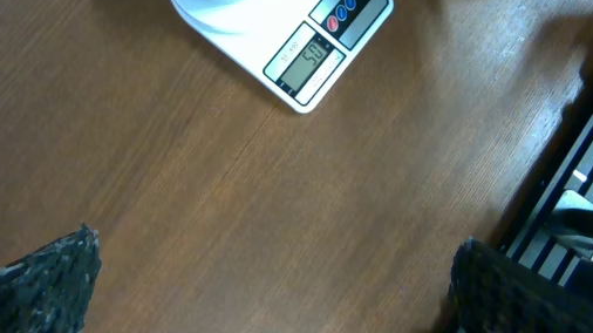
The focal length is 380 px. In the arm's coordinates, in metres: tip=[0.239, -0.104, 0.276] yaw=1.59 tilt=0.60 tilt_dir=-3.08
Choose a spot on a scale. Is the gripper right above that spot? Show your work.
Scale: at (293, 24)
Where the gripper would land: (289, 196)
Gap right in the image ~ 0.003 m
Gap up in the image ~ 0.169 m
Image right, in the arm's axes = (cos(yaw), sin(yaw)) = (cos(1.59), sin(1.59)) = (-0.019, 1.000)
Image up, in the arm's axes = (-sin(yaw), cos(yaw)) = (-1.000, -0.019)
Move = gap right * image right + gap up * image up = 0.003 * (-0.019, 1.000) + 0.169 * (-1.000, -0.019) = (-0.169, 0.000) m
Goal = tip + move = (0.239, -0.104) + (-0.169, 0.000) = (0.070, -0.104) m
Length of the move = sqrt((-0.169)**2 + 0.000**2) = 0.169 m
Lined up (within 0.02 m)? 0.169 >= 0.02, so no
